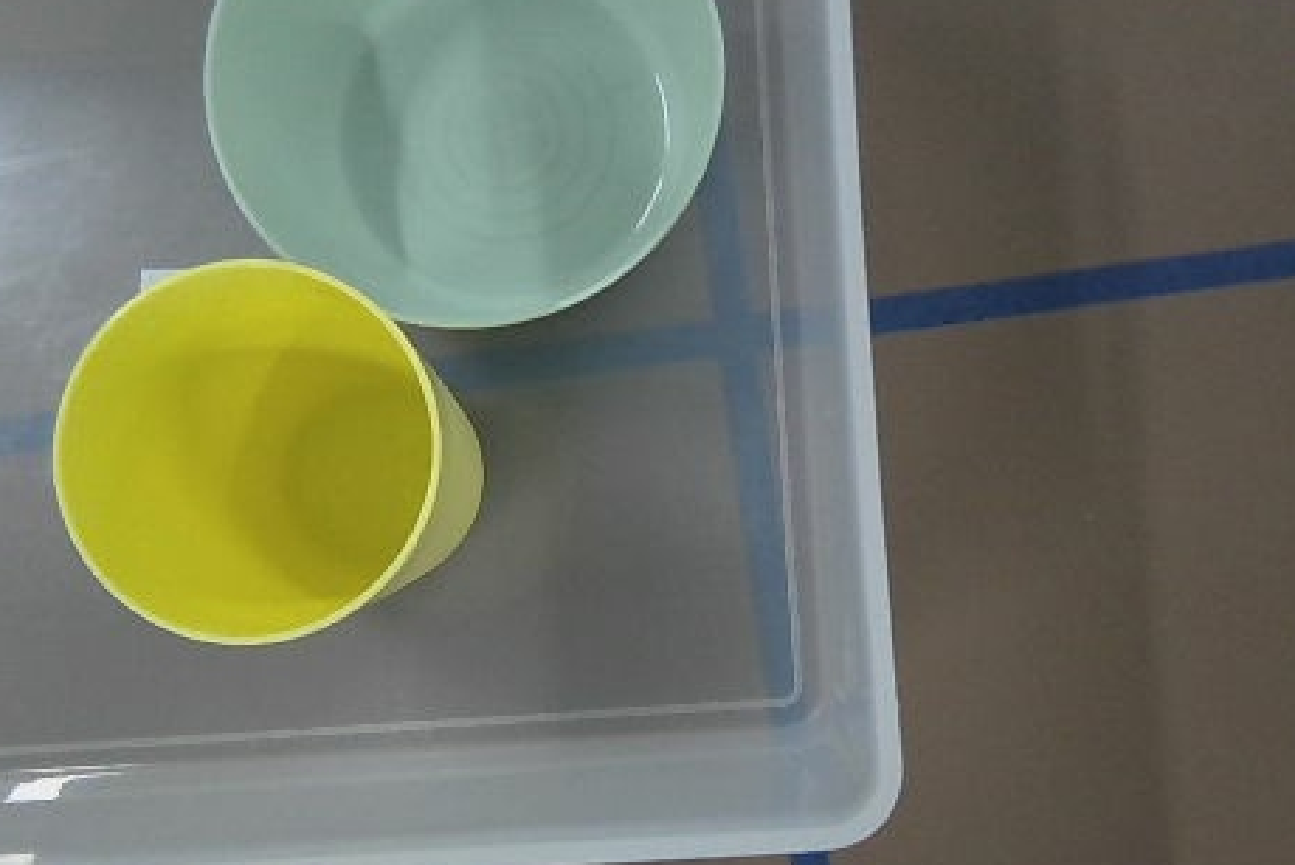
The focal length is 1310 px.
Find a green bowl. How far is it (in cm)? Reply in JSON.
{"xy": [463, 57], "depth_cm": 34.4}
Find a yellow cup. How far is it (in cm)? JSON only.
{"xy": [268, 466], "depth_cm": 32.7}
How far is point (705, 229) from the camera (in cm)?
34.3
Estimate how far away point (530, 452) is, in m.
0.34
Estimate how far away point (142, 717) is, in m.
0.34
